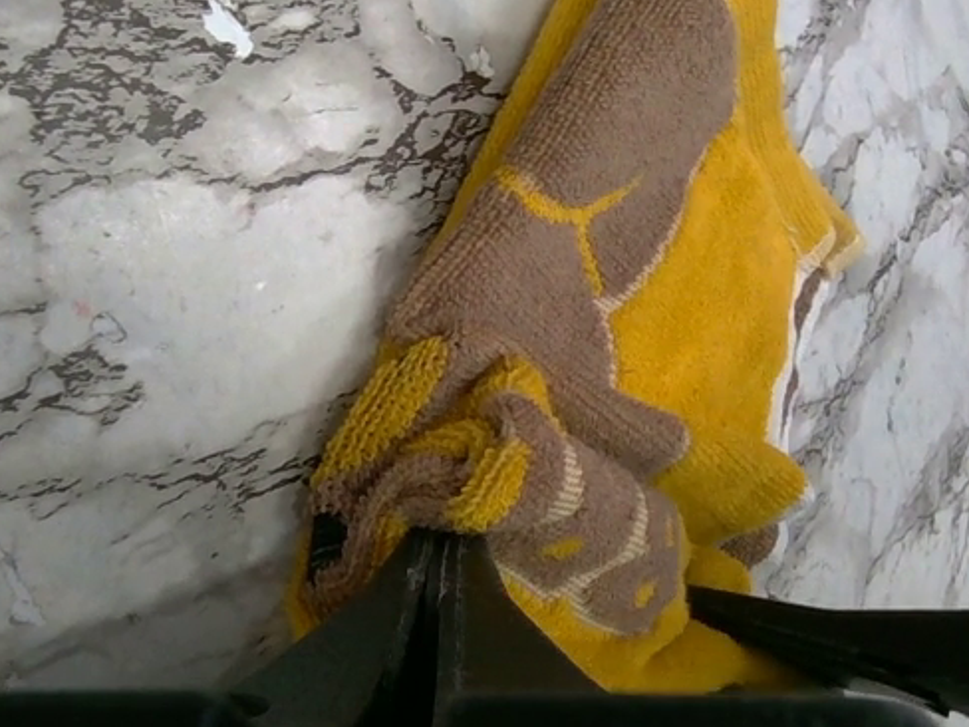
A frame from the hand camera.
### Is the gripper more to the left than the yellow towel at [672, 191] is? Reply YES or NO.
YES

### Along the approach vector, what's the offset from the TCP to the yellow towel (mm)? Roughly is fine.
78 mm

